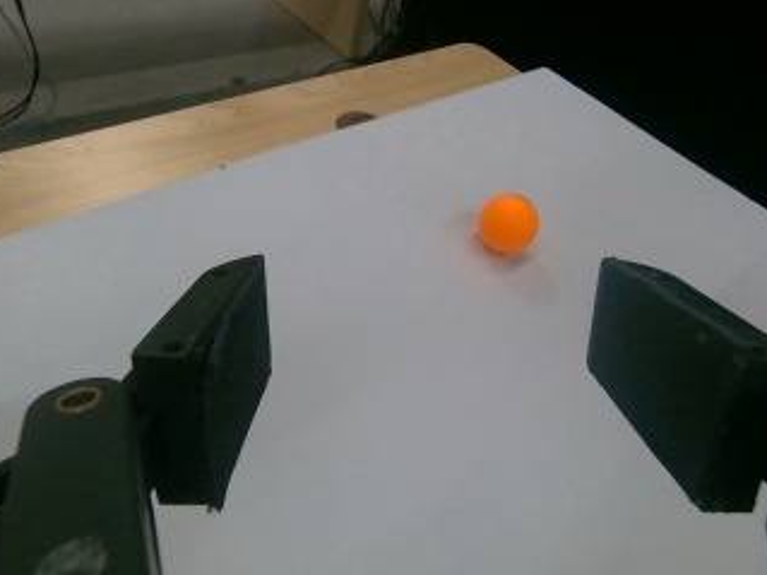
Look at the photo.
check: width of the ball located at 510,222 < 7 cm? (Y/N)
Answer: Y
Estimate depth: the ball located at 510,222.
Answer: 344 mm
